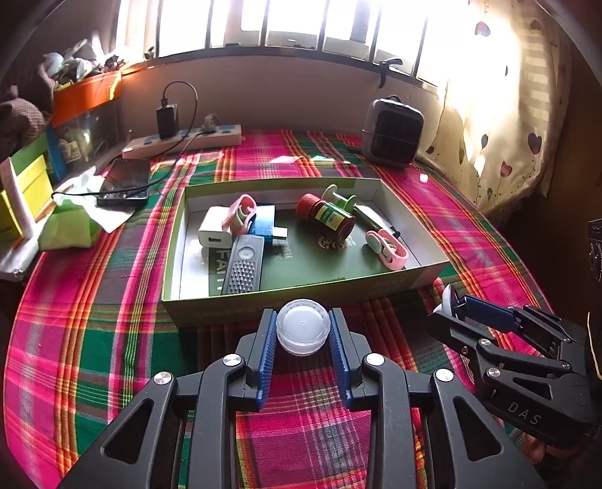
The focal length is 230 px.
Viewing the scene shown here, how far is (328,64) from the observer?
428 millimetres

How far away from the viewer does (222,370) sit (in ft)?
0.236

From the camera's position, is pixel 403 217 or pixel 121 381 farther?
pixel 403 217

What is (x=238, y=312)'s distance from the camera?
15.1 cm

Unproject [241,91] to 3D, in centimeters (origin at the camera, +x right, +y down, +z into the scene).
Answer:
(-14.4, -40.0, 45.1)

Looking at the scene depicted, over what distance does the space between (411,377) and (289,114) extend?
0.599 m

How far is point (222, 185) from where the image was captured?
0.233 metres

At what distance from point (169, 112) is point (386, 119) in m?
0.413

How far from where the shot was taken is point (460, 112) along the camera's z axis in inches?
18.00

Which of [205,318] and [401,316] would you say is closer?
[205,318]

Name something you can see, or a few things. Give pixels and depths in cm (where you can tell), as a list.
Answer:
- small clear round jar [303,330]
- green box [301,263]: 21.0 cm

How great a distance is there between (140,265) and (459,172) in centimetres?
75.0

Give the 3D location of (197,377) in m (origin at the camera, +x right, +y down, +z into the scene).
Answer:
(-0.038, 0.045, 0.072)

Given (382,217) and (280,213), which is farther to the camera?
(382,217)

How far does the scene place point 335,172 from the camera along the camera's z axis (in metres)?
0.362

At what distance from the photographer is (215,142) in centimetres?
38.6

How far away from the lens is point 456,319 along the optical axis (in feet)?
0.393

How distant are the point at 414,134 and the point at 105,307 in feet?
1.740
